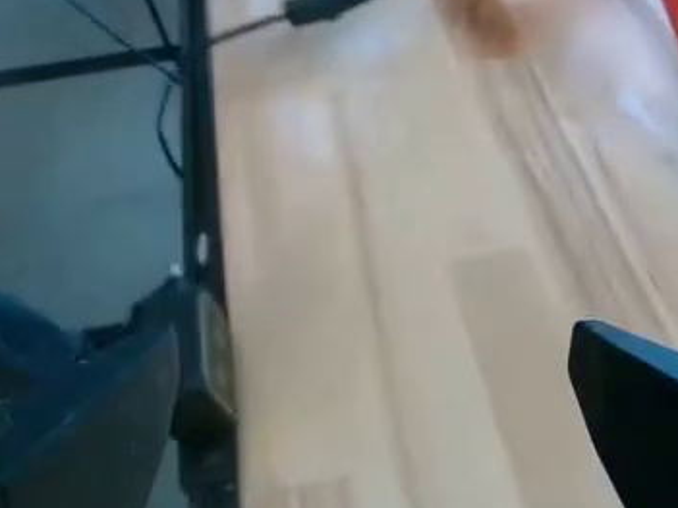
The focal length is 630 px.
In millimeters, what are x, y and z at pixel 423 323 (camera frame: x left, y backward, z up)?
(-40, -300, -33)

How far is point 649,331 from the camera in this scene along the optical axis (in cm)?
28.9

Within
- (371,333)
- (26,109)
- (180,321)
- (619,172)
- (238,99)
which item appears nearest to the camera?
(180,321)

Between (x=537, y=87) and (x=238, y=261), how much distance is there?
214 mm

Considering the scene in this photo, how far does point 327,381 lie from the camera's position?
0.939 ft

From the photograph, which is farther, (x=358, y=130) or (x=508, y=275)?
(x=358, y=130)

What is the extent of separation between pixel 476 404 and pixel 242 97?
24.2cm

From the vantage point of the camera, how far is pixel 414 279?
0.315 metres

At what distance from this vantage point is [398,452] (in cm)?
26.5

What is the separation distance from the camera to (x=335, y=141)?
374 millimetres

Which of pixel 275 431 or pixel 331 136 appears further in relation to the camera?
pixel 331 136

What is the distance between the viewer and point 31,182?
4.758 feet

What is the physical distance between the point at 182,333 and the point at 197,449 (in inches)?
2.37

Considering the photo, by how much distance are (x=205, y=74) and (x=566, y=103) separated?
0.232 meters

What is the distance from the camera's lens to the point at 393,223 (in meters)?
0.336

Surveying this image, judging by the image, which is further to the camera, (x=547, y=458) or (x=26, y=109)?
(x=26, y=109)

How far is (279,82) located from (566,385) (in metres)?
0.256

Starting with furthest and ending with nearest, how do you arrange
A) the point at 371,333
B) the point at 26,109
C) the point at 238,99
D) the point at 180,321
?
the point at 26,109 → the point at 238,99 → the point at 371,333 → the point at 180,321

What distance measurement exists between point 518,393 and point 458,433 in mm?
33

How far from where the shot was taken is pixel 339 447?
269 millimetres

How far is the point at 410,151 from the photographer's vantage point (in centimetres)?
36.5

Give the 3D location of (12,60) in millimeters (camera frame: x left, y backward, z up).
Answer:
(928, -1770, 549)

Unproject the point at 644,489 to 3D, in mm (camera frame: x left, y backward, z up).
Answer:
(-45, -93, -35)
